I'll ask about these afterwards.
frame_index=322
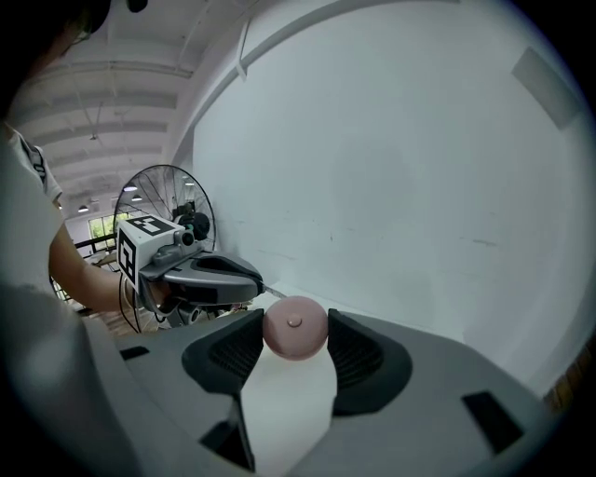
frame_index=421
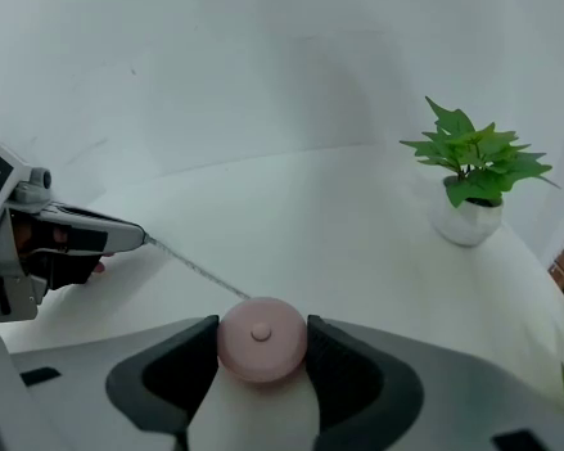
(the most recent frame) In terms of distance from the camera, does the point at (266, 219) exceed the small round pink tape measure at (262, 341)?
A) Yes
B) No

A

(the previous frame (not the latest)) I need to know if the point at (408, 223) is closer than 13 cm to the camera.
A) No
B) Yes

A

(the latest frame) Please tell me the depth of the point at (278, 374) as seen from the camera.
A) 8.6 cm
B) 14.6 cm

A

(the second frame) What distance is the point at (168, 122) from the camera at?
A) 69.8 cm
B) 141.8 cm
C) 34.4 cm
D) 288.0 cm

C

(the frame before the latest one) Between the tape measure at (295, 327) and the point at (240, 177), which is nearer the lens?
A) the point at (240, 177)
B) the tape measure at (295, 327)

B

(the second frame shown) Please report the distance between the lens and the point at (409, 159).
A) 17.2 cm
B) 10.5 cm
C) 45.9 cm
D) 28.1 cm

D

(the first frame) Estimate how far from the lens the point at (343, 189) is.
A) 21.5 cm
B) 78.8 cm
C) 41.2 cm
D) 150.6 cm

C

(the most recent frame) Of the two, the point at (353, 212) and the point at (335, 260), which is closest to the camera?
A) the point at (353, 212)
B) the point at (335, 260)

B

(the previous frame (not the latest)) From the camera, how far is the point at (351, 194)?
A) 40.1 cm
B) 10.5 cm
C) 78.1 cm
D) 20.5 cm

A

